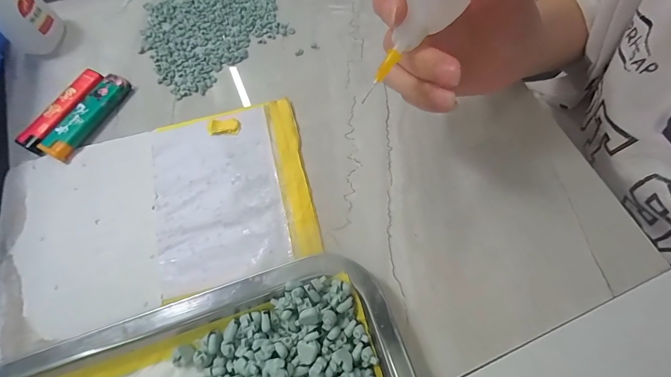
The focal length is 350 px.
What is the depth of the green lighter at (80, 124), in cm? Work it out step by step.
Edge pixels: (49, 156), (126, 80)
Real span ≈ 8.6 cm
Span in pixels = sqrt((126 - 49)^2 + (156 - 80)^2) = 108 px
Depth = focal length * real span / span in pixels = 350 * 8.6 / 108 = 27.9 cm
